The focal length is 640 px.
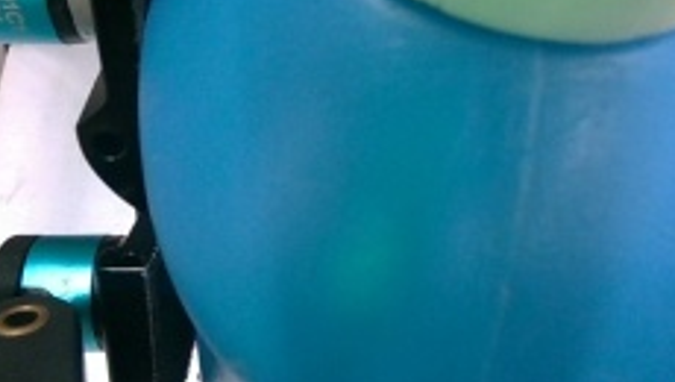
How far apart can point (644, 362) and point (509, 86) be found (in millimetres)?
27

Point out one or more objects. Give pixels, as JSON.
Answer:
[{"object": "bottle", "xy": [438, 210]}]

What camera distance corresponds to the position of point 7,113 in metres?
0.364

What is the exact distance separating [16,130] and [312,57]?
367mm

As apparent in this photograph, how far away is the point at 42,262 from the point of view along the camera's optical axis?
0.084 metres

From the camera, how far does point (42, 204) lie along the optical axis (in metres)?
0.341

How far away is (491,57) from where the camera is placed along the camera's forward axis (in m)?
0.045

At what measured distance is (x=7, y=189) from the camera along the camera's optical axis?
0.343m

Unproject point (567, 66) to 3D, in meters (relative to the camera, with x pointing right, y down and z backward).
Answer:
(0.016, -0.009, -0.046)

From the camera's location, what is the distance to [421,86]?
46 millimetres

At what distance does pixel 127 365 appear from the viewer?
0.276 ft

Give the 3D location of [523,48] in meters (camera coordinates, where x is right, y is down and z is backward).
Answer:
(0.013, -0.010, -0.045)

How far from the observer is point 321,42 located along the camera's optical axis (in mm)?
45
